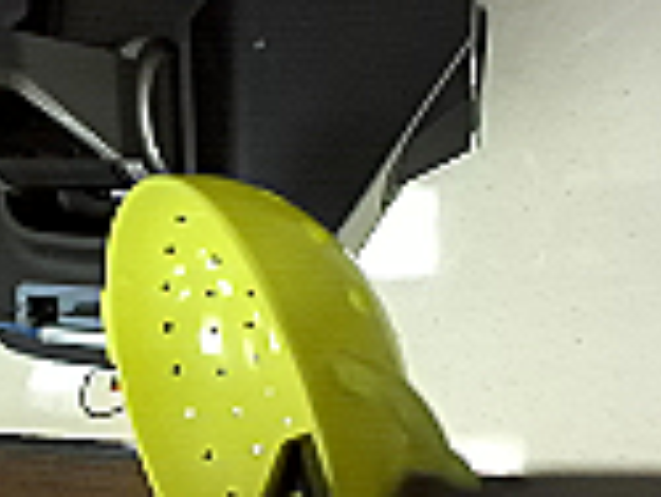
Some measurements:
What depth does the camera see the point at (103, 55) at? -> 30.7 cm or so.
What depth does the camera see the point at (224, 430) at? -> 20.4 cm or so.
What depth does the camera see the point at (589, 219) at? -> 67.4 cm or so.
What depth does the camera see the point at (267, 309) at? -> 13.0 cm or so.
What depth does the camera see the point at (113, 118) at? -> 31.8 cm or so.
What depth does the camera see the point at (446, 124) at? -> 42.0 cm or so.
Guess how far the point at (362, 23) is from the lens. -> Roughly 38.3 cm from the viewpoint.
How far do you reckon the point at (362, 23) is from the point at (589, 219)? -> It's about 45.4 cm.
